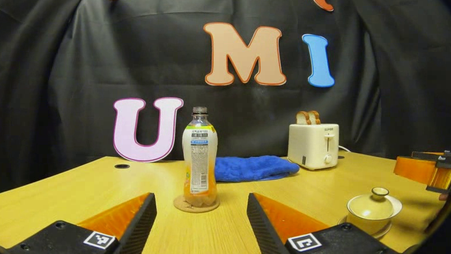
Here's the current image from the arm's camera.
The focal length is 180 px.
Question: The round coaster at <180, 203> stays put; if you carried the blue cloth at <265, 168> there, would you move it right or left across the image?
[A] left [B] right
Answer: [A] left

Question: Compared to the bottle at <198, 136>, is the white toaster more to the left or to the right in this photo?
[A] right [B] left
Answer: [A] right

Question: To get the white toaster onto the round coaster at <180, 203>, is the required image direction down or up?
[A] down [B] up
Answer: [A] down

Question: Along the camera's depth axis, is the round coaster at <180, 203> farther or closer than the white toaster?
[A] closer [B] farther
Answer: [A] closer

